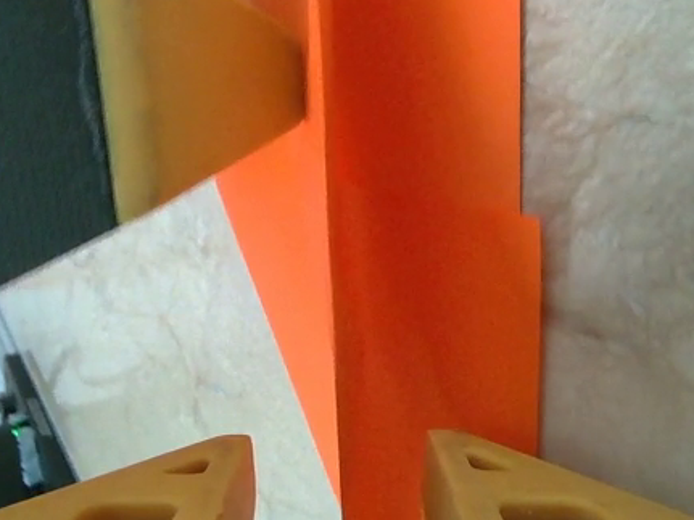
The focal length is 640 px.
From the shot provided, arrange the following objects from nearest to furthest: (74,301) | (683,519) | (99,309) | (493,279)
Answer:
(683,519) < (493,279) < (99,309) < (74,301)

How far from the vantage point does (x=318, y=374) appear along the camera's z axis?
0.134 meters

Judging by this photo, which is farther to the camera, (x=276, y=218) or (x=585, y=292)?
(x=276, y=218)

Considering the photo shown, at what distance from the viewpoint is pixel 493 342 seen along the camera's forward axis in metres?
0.092

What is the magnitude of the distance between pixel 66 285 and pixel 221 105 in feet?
0.889

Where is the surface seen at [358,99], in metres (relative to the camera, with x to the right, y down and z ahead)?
(0.002, -0.027, 0.104)

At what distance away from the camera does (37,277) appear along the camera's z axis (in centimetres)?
38.6

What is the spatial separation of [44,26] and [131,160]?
17mm

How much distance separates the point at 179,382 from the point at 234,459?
0.428ft

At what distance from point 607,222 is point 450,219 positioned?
0.076ft

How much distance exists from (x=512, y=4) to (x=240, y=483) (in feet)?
0.240

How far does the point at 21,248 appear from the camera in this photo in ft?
0.237

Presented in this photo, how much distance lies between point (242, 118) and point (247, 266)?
0.073 meters

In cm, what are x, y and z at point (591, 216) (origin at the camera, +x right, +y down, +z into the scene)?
(3.1, -0.6, 8.1)

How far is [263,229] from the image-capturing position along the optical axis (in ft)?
0.468

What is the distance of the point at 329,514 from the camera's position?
0.464ft

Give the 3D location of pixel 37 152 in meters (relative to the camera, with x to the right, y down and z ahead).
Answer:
(-0.035, -0.012, 0.071)

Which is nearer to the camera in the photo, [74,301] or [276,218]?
[276,218]

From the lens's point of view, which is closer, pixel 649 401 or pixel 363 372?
pixel 649 401

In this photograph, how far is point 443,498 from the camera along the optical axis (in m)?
0.081

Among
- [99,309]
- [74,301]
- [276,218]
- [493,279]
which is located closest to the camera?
[493,279]

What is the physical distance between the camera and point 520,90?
0.283ft

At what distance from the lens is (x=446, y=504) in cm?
7.9
